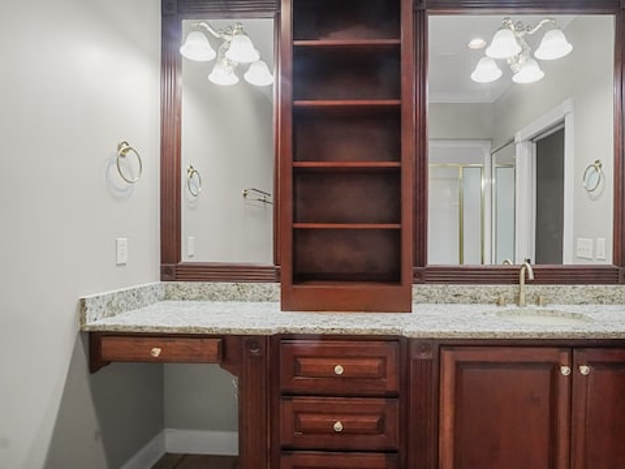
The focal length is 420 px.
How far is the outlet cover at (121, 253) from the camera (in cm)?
186.3
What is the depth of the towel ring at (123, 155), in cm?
185.9
